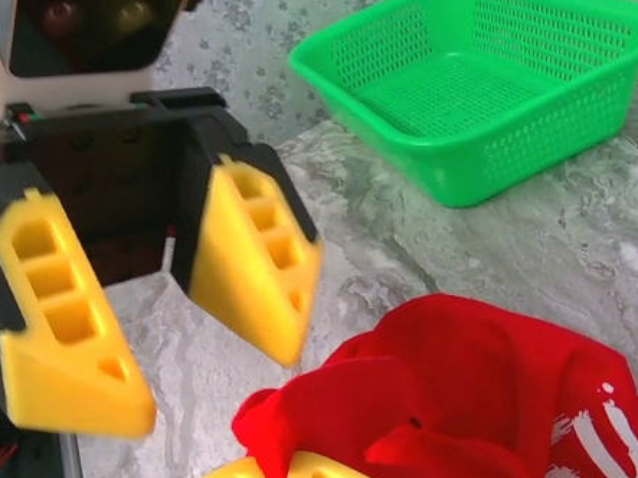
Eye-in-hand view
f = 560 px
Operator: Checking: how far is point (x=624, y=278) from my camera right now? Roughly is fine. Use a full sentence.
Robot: From where the picture was taken, point (x=624, y=278) is about 43 centimetres away.
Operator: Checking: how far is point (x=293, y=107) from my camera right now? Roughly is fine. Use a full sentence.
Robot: From where the picture was taken, point (x=293, y=107) is about 82 centimetres away.
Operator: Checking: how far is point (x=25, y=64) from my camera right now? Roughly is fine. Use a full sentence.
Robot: From where the picture was taken, point (x=25, y=64) is about 14 centimetres away.
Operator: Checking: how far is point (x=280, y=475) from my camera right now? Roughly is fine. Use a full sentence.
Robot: From where the picture was taken, point (x=280, y=475) is about 8 centimetres away.
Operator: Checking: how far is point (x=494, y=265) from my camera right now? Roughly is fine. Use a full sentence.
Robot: From where the picture was taken, point (x=494, y=265) is about 48 centimetres away.
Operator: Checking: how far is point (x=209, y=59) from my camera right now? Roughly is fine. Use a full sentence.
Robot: From where the picture was taken, point (x=209, y=59) is about 73 centimetres away.
